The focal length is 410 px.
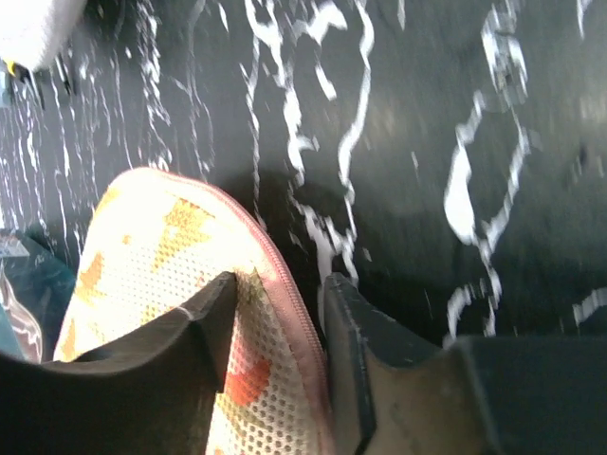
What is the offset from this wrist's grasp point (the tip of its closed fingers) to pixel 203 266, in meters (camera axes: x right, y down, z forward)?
(-0.030, -0.004, 0.012)

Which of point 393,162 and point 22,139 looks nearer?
point 393,162

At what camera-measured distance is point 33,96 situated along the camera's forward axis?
16.24 inches

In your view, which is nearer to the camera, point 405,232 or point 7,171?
point 405,232

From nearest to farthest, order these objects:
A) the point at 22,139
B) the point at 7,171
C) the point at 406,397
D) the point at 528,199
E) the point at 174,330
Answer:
the point at 406,397, the point at 174,330, the point at 528,199, the point at 22,139, the point at 7,171

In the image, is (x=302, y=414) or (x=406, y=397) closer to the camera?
(x=406, y=397)

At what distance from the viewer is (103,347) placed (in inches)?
3.07

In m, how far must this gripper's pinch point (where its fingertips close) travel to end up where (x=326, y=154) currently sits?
0.05

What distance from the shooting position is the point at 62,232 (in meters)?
0.42

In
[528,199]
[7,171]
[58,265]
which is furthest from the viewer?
[7,171]

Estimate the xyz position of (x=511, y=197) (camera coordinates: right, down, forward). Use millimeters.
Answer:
(56, -8, 111)

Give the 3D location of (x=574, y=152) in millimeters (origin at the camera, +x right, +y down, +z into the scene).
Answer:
(65, -18, 99)

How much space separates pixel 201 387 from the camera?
0.311ft

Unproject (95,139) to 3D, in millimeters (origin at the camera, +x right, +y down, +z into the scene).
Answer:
(-161, -68, 315)

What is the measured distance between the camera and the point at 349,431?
3.05 inches

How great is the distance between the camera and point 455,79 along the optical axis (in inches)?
4.57

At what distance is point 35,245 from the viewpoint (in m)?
0.47

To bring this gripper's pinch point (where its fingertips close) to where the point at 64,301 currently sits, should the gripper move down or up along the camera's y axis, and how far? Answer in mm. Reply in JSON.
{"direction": "down", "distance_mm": 59}

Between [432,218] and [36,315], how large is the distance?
1.427 ft

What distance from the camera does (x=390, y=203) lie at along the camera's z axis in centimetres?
13.8

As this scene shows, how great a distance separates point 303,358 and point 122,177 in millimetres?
120

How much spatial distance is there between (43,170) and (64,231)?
80 millimetres

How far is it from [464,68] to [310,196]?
0.236 feet

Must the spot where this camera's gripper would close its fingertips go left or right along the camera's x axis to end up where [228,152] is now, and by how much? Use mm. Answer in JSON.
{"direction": "left", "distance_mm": 27}

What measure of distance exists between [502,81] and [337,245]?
3.05 inches

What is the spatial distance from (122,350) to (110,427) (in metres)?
0.02

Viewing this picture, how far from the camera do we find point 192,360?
0.265 feet
